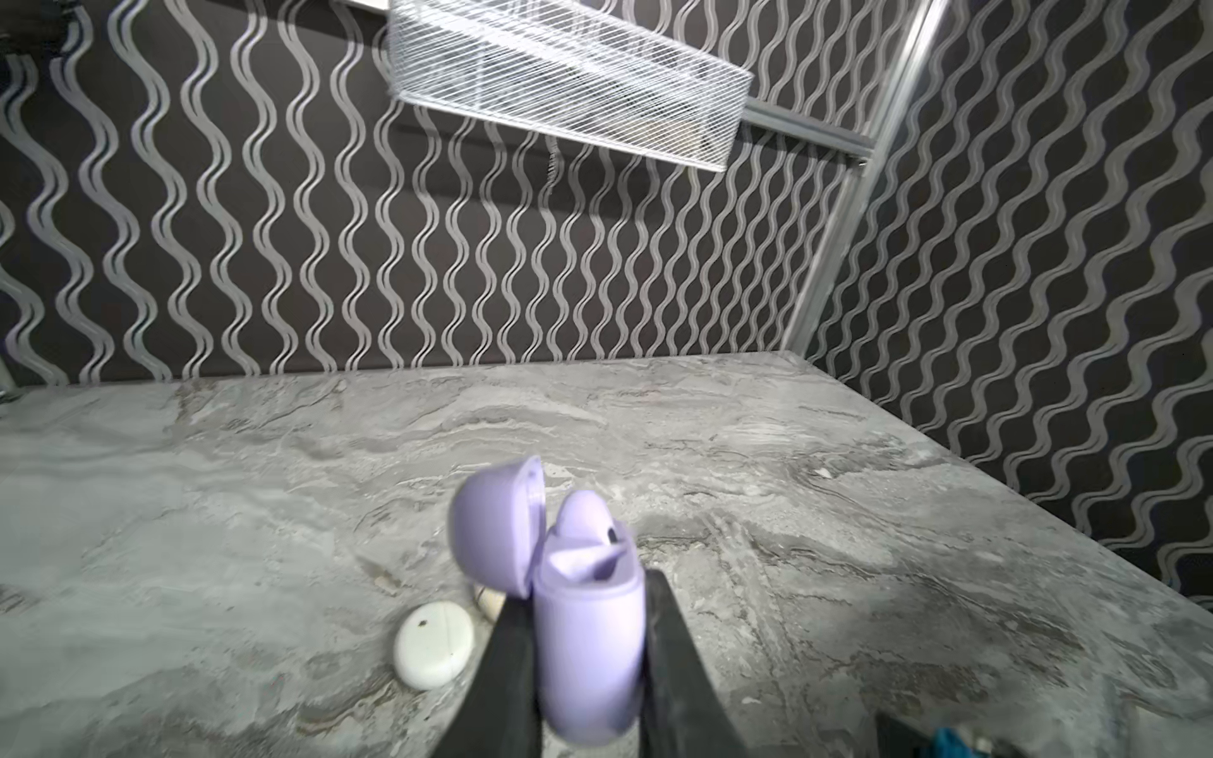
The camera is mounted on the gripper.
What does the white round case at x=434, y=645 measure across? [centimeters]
approx. 4.9 cm

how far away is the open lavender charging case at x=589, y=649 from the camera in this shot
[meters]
approx. 0.068 m

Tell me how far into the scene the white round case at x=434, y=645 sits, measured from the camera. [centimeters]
approx. 27.3 cm

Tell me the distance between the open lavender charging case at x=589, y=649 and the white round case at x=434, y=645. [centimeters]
approx. 26.4 cm

